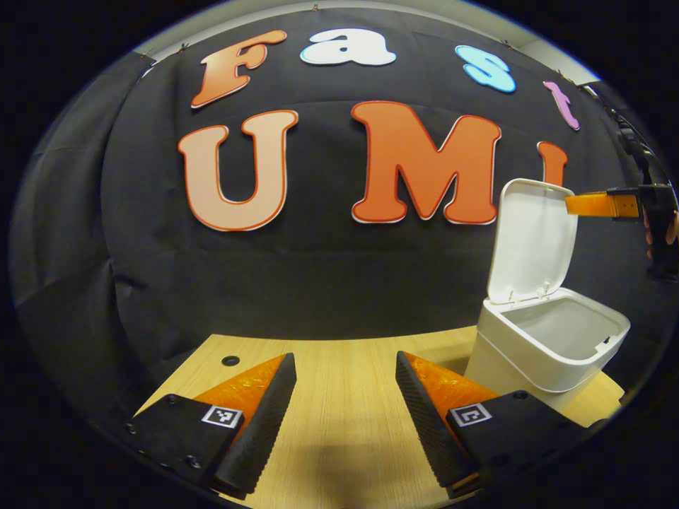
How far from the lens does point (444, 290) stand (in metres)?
0.570

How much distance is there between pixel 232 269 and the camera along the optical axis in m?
0.542

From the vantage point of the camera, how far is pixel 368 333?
0.606m

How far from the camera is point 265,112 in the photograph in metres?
0.428

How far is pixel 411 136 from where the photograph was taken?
0.455 metres

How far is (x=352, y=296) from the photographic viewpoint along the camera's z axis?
0.571 meters

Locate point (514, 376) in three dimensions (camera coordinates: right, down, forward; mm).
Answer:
(205, 162, 167)

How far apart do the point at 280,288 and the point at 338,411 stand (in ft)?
1.194

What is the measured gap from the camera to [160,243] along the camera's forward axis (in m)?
0.507

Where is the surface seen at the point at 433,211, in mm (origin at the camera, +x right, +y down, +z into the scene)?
(227, -119, 509)

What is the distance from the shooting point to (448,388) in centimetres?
8.5

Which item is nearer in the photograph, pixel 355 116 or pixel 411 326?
pixel 355 116

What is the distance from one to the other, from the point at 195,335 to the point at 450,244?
32.37 inches

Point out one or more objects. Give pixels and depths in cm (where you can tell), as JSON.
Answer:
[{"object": "white garbage bin", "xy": [545, 346]}, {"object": "wooden table", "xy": [344, 423], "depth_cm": 32.3}]

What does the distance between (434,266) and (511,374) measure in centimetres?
39.8

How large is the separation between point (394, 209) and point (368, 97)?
0.329m
